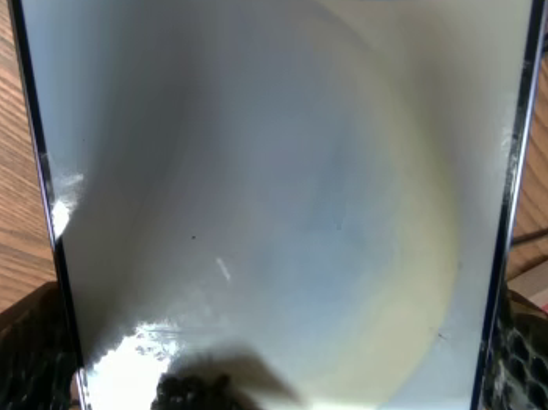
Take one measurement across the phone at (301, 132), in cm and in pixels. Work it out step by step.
Real size ≈ 7.0 cm
Edge pixels: (32, 132), (526, 132)
Apparent size = 526 - 32 = 494 px
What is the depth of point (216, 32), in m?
0.066
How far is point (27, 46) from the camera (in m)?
0.068
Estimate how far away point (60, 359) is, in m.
0.084
